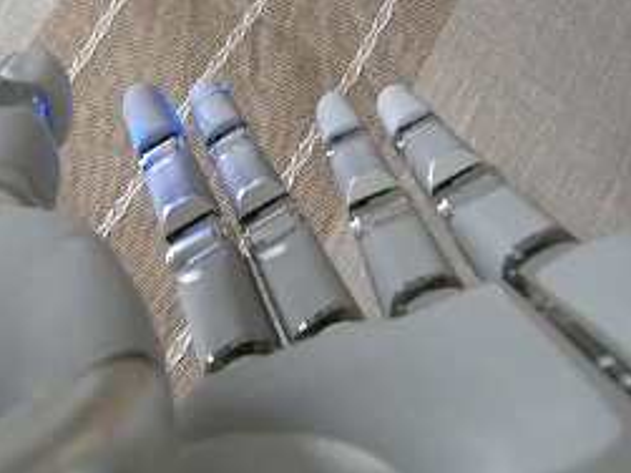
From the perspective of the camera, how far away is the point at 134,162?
46.8 cm

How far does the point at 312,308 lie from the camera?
11.0cm

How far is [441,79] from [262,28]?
6.58 inches

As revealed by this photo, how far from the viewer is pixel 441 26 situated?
0.514 meters

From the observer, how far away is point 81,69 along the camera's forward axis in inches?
18.80

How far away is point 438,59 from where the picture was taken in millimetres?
508

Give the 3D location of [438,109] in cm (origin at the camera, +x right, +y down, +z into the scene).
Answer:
(10.6, -10.5, 50.1)

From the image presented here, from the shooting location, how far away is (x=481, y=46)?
1.680 feet

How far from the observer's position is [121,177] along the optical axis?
0.466m

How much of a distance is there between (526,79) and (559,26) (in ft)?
0.192

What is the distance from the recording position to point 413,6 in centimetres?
51.6

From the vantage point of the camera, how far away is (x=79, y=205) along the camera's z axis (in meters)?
0.461

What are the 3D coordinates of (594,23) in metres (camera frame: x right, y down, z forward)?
(0.249, -0.179, 0.520)

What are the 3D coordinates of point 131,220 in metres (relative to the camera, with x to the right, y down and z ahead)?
(-0.157, -0.014, 0.460)
